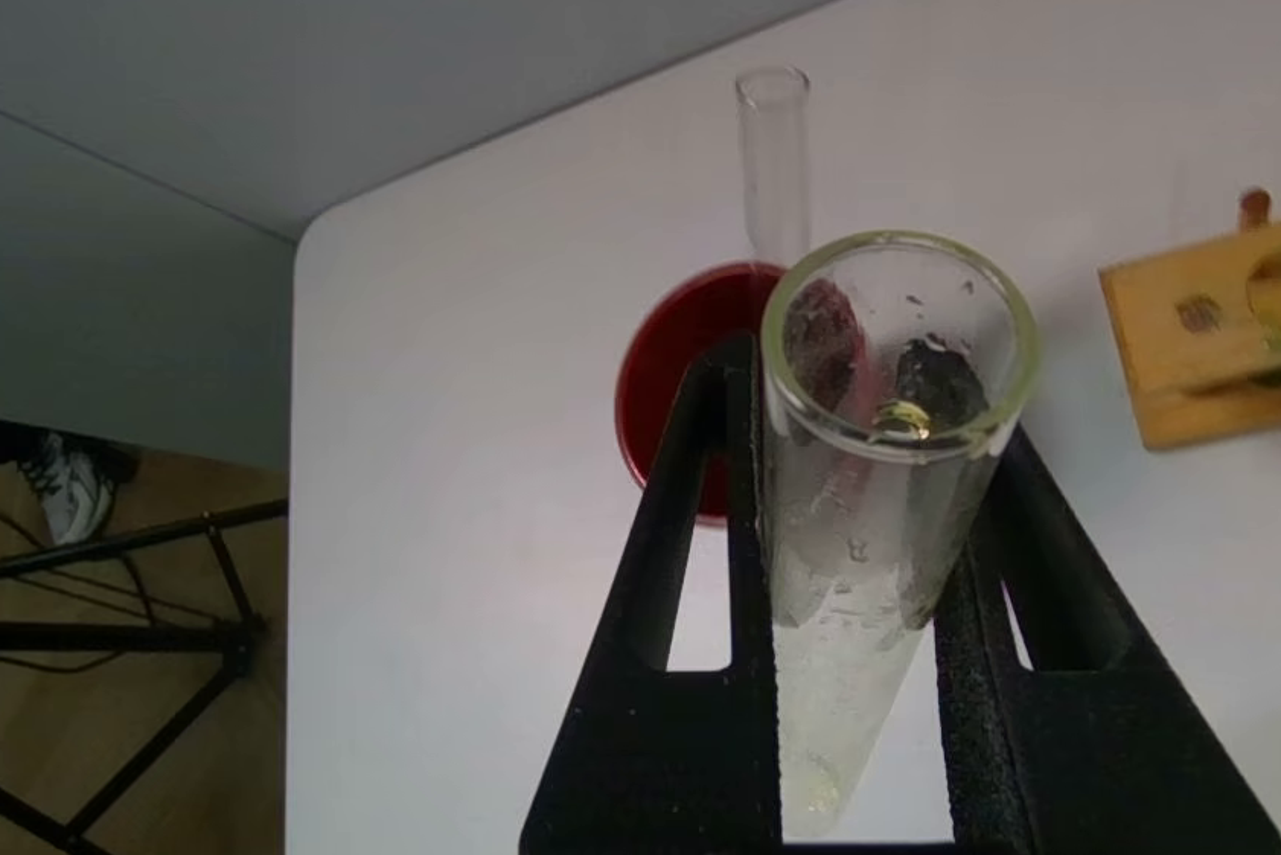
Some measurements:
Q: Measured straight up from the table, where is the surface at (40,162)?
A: 4.4 inches.
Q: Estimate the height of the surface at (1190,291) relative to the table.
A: 3.5 inches.
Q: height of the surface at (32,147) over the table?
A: 4.7 inches.
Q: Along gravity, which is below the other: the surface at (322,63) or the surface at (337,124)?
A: The surface at (337,124).
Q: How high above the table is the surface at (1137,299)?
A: 3.6 inches.
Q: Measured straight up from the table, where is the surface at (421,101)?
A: 1.8 inches.
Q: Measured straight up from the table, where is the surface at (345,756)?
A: 0.0 inches.
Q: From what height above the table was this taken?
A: 13.8 inches.
